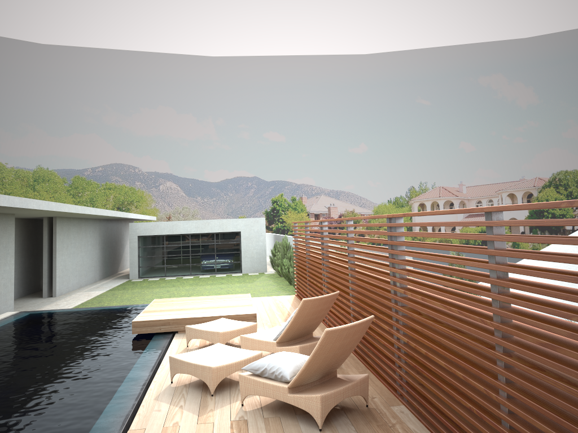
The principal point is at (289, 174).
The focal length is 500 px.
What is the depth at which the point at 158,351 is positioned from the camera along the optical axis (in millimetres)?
6967

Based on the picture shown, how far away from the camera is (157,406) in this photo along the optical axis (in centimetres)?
477

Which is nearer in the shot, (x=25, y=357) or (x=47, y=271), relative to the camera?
(x=25, y=357)

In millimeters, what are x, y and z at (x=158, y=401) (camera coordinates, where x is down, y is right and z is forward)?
(2238, -1281, 4911)

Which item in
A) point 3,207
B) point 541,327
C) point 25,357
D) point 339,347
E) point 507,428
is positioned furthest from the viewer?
point 3,207

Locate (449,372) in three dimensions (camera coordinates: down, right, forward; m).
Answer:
(1.47, 1.18, 3.69)

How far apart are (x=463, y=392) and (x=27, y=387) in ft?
15.4

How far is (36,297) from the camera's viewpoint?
61.3 feet

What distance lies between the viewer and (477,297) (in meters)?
3.37

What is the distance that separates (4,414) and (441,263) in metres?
29.6

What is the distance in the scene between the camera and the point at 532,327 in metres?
2.79

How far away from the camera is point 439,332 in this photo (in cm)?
387

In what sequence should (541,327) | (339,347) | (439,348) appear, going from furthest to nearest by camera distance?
(339,347) > (439,348) > (541,327)

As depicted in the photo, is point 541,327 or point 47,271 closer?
point 541,327

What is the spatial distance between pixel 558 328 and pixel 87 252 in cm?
2314

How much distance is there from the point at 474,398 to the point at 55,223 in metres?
18.5

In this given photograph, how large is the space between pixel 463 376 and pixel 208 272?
74.7 ft

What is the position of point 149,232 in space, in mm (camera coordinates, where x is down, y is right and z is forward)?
(2897, -6955, 24934)

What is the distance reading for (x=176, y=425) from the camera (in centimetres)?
429

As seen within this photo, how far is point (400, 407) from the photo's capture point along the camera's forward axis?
4.49 m

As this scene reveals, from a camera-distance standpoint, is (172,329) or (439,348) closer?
(439,348)

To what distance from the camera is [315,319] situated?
20.2 ft

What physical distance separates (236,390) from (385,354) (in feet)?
5.23
